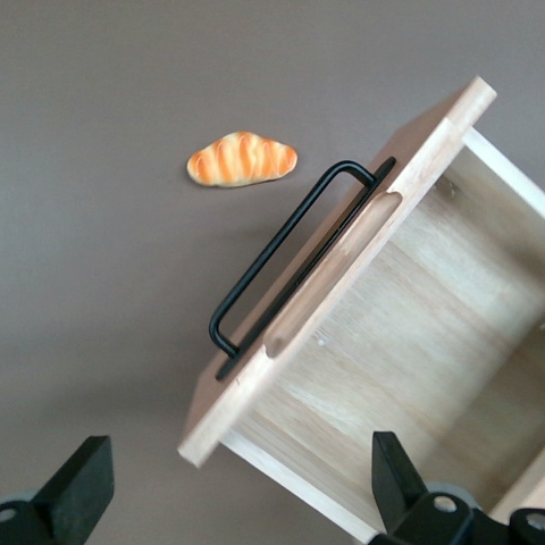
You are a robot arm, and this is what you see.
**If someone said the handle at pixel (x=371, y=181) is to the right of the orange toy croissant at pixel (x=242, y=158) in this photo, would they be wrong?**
No

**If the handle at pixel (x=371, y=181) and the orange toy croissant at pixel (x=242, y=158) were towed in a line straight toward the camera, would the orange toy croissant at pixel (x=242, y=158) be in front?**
No

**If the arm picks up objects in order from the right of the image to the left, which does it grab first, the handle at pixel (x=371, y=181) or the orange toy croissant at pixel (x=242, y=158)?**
The handle

